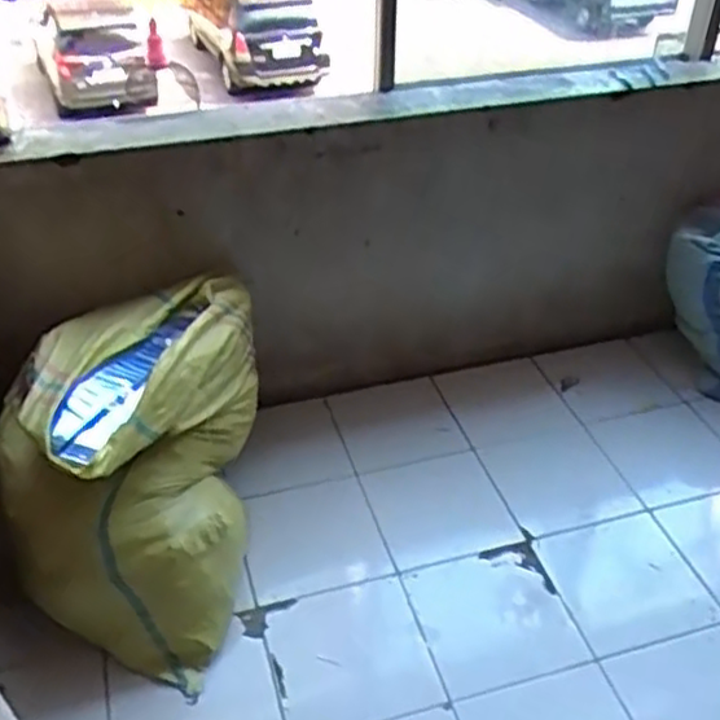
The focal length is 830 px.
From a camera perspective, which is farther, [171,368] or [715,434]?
[715,434]

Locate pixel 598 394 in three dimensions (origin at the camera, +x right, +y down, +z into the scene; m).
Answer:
(0.614, 0.088, 2.141)

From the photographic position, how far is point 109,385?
1.485m

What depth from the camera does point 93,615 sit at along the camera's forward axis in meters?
1.555

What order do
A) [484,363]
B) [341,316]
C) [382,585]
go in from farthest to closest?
[484,363], [341,316], [382,585]

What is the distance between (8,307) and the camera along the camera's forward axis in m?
1.822

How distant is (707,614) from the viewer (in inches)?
64.96

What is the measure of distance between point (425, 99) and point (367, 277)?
16.16 inches

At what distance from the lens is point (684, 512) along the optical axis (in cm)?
209.8

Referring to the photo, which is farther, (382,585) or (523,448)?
(523,448)

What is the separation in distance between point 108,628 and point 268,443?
63.7cm

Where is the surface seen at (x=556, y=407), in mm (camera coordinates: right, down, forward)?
(499, 120, 2116)

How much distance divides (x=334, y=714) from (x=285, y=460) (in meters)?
0.687

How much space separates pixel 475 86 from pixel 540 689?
4.002ft

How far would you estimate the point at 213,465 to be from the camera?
1676 mm

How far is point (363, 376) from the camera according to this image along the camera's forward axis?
6.716 feet

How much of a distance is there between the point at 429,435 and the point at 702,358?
718 mm

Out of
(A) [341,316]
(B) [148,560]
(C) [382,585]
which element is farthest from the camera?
(A) [341,316]

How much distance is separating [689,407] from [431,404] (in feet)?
2.114

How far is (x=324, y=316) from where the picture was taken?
190.2 centimetres

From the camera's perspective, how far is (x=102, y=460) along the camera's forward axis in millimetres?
1349

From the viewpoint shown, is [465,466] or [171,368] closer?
[171,368]

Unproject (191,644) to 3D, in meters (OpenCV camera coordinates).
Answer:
(-0.304, 0.510, 1.500)
